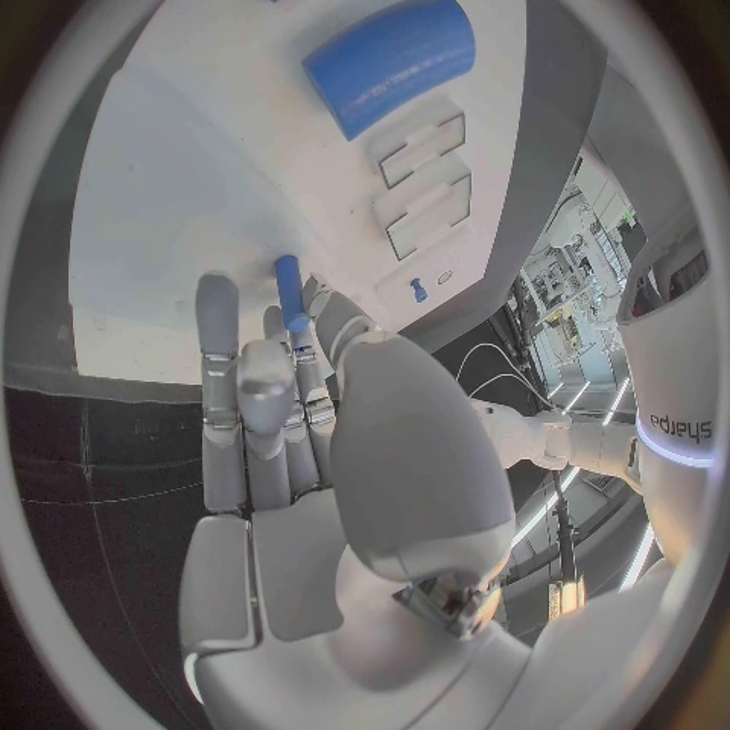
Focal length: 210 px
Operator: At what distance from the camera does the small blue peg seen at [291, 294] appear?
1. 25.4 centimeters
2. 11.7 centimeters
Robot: 2
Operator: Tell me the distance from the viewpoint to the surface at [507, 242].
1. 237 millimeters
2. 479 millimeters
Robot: 1
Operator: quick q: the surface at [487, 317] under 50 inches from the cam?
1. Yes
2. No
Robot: 1
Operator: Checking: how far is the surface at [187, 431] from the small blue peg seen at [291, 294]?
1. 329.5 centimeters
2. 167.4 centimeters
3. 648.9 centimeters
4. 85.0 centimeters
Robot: 4
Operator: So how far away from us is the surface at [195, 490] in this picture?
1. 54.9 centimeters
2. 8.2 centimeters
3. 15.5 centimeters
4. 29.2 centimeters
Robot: 1
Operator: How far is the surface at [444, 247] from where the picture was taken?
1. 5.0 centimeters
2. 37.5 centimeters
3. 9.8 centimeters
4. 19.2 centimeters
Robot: 4
